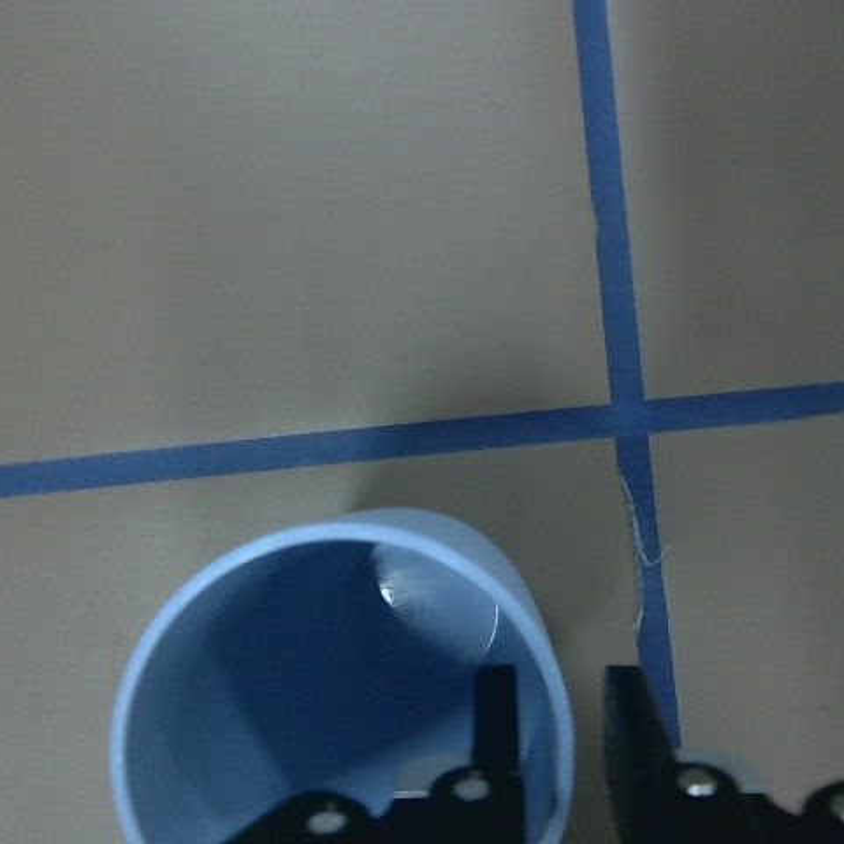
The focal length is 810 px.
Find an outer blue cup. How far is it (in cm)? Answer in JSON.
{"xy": [310, 663], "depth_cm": 21.3}
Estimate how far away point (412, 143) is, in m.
0.24
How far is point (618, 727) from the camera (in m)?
0.14
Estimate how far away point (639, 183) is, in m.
0.24
